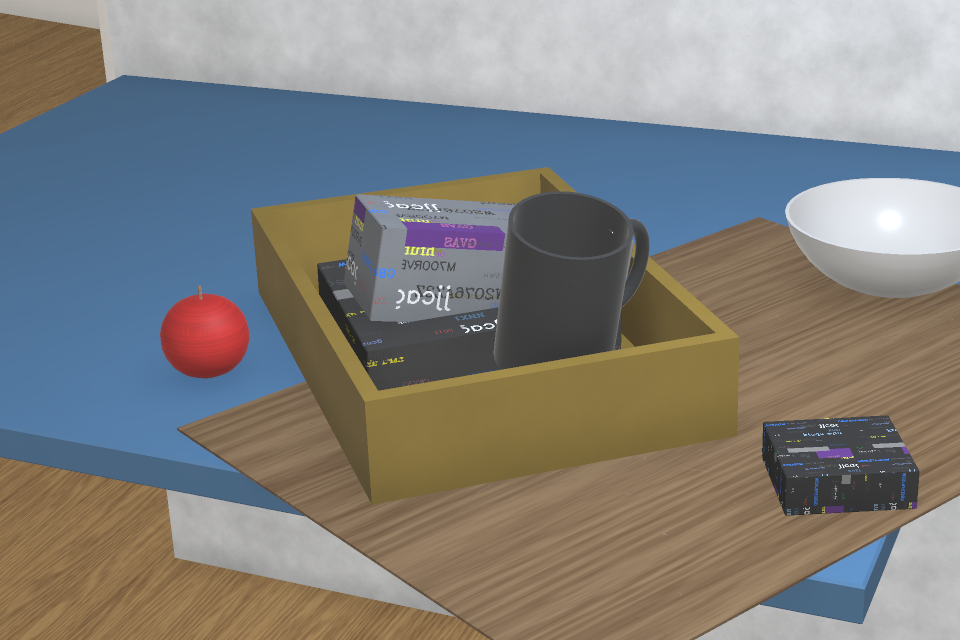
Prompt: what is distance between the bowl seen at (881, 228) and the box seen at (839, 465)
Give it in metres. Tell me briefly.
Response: Approximately 0.44 m.

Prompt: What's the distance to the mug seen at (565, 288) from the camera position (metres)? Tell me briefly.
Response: Estimated at 1.14 m.

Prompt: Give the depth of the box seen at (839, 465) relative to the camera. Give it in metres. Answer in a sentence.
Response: Its depth is about 1.11 m.

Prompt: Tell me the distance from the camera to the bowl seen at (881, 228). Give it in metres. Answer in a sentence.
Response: It's 1.50 m away.

